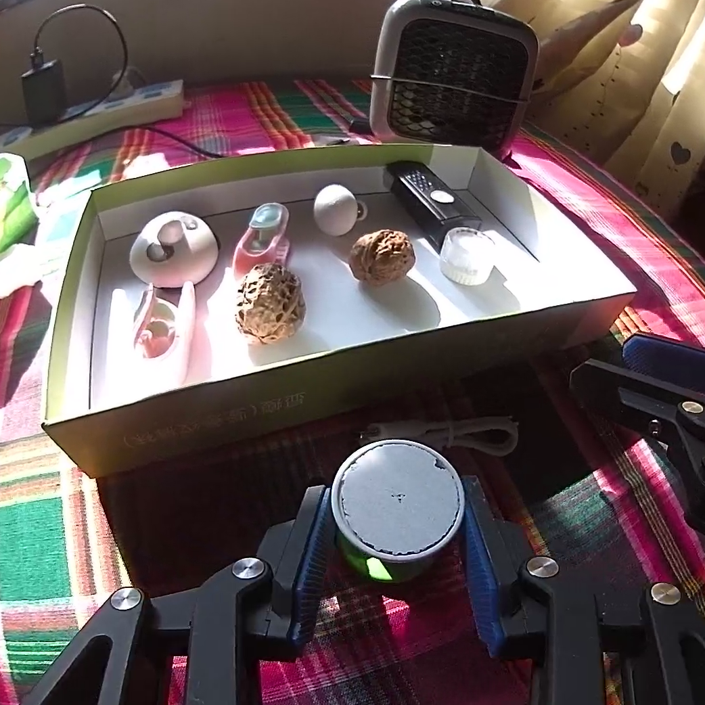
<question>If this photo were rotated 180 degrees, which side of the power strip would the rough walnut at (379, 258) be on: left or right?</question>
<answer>left</answer>
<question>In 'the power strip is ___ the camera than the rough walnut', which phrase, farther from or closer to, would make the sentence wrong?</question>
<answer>closer to</answer>
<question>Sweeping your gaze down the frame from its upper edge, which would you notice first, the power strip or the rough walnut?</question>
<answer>the power strip</answer>
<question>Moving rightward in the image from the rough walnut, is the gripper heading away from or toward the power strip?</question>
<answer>away from</answer>
